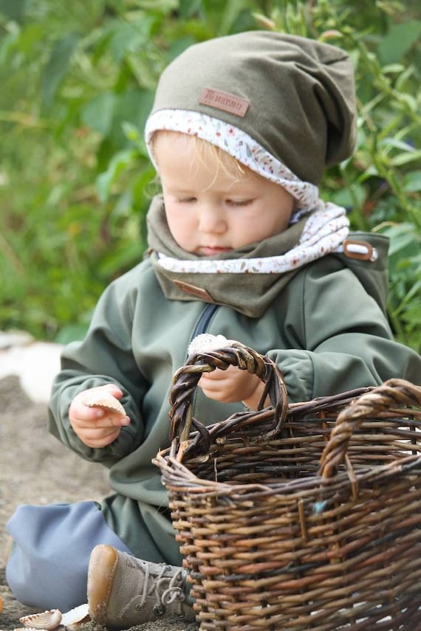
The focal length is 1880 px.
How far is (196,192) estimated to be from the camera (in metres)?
3.73

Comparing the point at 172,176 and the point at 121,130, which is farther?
the point at 121,130

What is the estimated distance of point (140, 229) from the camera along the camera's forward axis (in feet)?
20.2

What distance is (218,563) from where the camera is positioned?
2.67m

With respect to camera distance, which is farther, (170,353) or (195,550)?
(170,353)

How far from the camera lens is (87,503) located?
13.2ft

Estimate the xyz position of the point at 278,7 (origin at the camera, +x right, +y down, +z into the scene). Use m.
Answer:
(0.21, -0.95, 5.76)

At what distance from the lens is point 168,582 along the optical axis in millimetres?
3502

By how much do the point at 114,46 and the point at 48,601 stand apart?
2.81 m

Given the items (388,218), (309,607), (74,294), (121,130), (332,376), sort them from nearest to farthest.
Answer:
(309,607) < (332,376) < (388,218) < (121,130) < (74,294)

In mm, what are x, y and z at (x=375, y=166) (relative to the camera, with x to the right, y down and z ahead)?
(412, -372, 4687)

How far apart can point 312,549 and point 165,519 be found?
4.00ft

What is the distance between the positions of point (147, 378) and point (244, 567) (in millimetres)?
1510

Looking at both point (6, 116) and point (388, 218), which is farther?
point (6, 116)

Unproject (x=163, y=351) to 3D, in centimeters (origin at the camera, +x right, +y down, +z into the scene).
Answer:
(-10, 7, 385)

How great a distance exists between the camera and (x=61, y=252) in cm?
931

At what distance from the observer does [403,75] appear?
184 inches

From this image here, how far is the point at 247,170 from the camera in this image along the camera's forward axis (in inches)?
146

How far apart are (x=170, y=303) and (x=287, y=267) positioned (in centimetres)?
42

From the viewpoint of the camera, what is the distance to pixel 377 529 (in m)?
2.58

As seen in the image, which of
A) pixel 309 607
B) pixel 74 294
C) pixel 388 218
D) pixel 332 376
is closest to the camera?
pixel 309 607

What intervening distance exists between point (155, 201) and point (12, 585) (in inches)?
35.8

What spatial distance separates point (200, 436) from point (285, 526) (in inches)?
21.6
